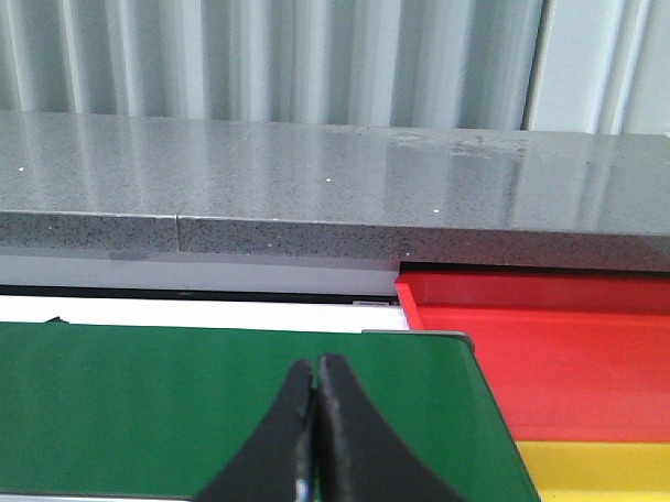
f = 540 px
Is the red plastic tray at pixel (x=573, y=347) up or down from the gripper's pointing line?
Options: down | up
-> down
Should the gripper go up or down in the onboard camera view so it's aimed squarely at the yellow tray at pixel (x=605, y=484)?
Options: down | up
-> down
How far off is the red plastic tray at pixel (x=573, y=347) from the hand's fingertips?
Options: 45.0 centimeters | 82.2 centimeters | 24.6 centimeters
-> 45.0 centimeters
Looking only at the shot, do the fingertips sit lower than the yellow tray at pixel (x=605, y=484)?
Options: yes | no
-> no
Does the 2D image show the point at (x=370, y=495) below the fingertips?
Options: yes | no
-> yes
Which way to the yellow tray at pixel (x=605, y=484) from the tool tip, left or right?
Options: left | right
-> right
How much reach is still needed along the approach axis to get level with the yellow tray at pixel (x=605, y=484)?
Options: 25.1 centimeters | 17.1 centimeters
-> 17.1 centimeters
